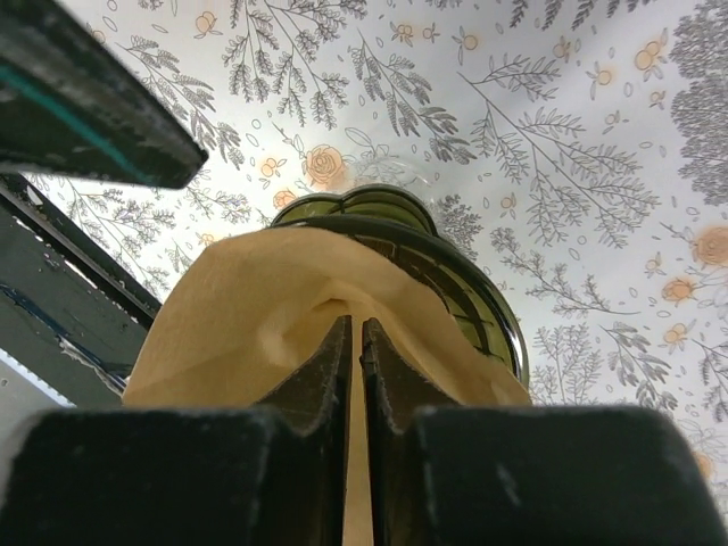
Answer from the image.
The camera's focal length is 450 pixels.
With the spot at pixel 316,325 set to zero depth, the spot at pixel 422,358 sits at -0.030 metres.
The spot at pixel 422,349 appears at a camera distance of 0.141 metres.
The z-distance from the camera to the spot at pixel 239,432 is 0.035 metres.
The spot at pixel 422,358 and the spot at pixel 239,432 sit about 0.111 metres from each other.
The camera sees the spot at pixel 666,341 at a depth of 0.342 metres.
